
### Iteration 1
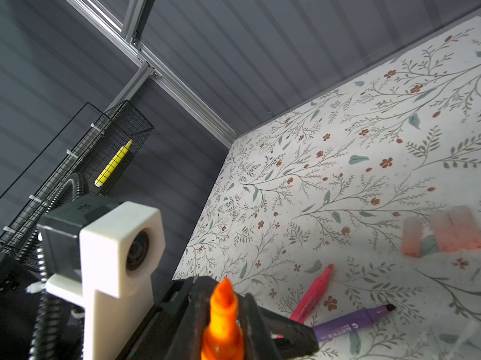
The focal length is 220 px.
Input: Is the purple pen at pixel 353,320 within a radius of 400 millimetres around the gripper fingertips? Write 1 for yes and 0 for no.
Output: 1

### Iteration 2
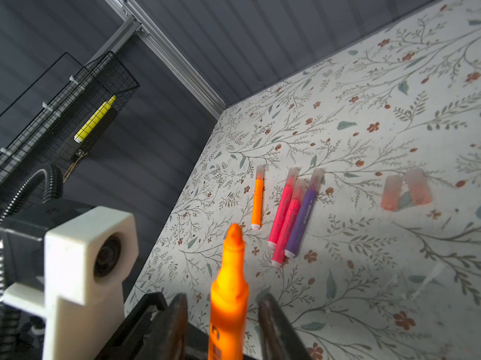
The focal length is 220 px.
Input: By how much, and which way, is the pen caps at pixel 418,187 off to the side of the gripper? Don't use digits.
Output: Right two hundred twelve millimetres
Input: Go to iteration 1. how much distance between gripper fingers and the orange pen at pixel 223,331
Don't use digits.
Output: Twenty-seven millimetres
